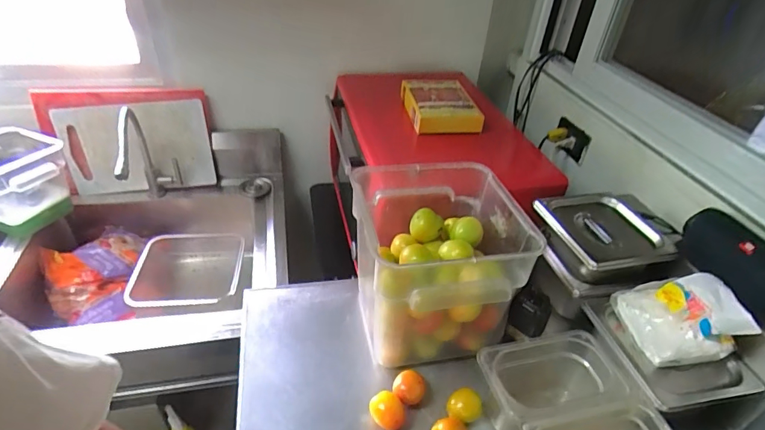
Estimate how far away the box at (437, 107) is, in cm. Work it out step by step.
Edge pixels: (404, 108), (479, 108)
True size ≈ 16.6 cm
Apparent size = 479 - 404 = 75 px
Focal length ≈ 430 px
Distance from the camera = focal length × true size / apparent size = 430 × 16.6 / 75 = 95.2 cm
